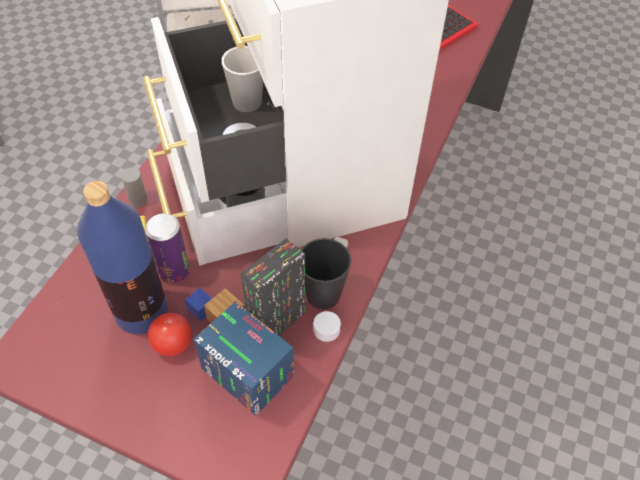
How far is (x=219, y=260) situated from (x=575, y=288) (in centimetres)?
141.8

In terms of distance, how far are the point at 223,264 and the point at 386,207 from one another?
303mm

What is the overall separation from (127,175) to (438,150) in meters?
0.598

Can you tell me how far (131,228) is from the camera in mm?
945

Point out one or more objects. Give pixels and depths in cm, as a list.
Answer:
- block [198, 303]: 112.3 cm
- cap [326, 326]: 111.3 cm

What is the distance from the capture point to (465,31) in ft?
5.175

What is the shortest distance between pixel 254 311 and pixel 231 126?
311 millimetres

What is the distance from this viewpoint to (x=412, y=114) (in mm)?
1053

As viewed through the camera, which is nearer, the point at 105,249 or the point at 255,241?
the point at 105,249

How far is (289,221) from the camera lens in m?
1.162

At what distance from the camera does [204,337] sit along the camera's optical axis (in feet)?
3.317

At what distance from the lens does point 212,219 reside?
1.111 m

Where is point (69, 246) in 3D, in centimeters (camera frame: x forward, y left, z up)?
(228.0, 82.3, -2.1)

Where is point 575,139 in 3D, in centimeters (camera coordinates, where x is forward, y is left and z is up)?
(260.8, -96.0, 37.8)

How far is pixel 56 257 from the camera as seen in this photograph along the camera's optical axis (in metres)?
2.253

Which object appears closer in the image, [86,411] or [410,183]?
[86,411]

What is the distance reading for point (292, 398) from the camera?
1064 mm

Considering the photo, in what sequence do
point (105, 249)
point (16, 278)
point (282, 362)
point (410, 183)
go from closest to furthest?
point (105, 249) < point (282, 362) < point (410, 183) < point (16, 278)
